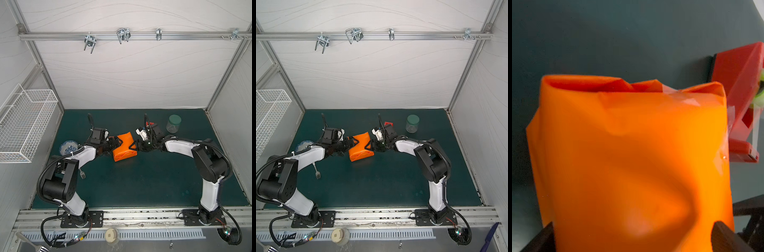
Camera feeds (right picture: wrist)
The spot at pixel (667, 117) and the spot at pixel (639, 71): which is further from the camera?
spot at pixel (639, 71)
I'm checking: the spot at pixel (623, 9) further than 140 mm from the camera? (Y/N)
Y
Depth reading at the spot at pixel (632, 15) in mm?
182
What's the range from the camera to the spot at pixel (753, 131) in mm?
244
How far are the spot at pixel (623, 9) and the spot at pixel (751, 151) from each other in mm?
204
